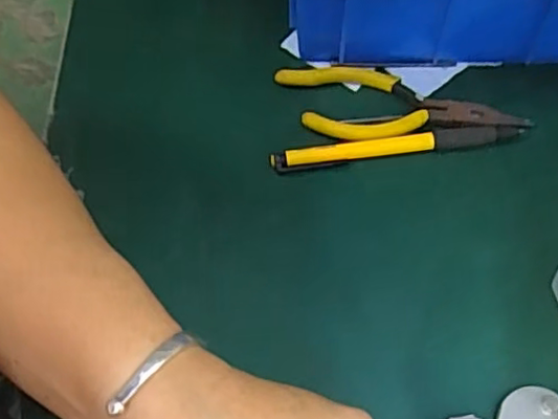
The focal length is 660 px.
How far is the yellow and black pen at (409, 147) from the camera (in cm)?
36.3
